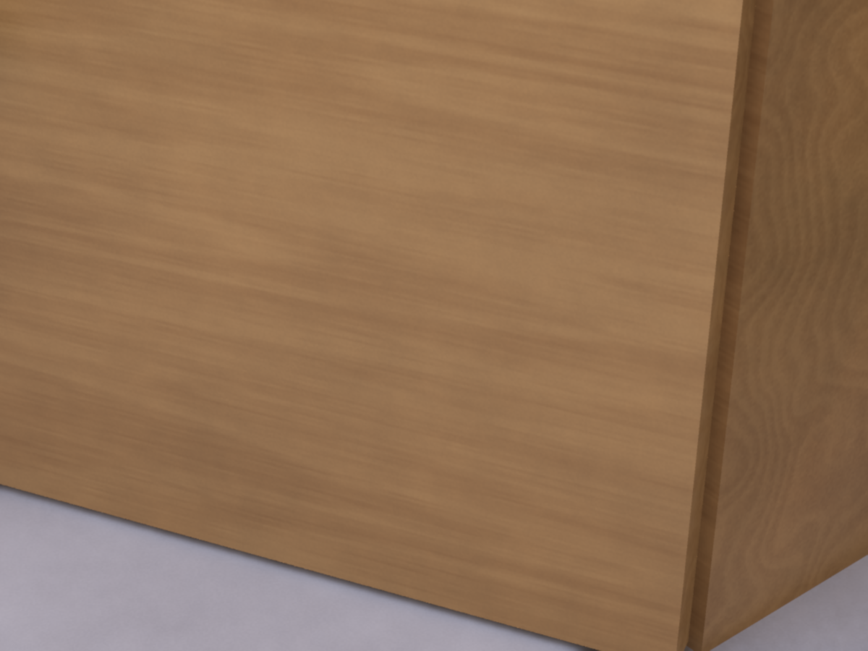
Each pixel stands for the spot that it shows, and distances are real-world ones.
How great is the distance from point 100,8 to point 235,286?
0.283 feet

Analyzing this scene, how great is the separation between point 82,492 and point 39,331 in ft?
0.191

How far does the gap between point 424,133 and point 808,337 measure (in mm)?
122

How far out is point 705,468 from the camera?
533mm

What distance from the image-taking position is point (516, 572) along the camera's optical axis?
1.839 ft

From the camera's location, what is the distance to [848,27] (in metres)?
0.484

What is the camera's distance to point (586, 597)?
55.5 cm

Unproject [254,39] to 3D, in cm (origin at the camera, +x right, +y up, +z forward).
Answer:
(-4.7, 7.5, 50.7)

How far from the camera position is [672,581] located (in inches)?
21.25

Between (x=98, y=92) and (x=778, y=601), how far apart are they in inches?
9.83

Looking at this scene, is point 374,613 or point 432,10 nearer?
point 432,10

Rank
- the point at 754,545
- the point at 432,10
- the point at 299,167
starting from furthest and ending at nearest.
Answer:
the point at 754,545
the point at 299,167
the point at 432,10

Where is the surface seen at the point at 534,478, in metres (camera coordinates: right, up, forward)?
(0.028, -0.043, 0.541)

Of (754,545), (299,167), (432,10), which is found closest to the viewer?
(432,10)

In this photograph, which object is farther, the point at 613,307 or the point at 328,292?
the point at 328,292

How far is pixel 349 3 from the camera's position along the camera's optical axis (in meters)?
0.490

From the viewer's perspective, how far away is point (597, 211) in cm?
49.1

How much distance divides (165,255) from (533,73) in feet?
0.436

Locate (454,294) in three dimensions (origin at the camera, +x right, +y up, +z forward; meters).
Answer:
(0.006, 0.008, 0.521)

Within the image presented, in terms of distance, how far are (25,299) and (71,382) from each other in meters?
0.030

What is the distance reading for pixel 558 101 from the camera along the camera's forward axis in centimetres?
48.1

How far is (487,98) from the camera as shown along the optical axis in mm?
488
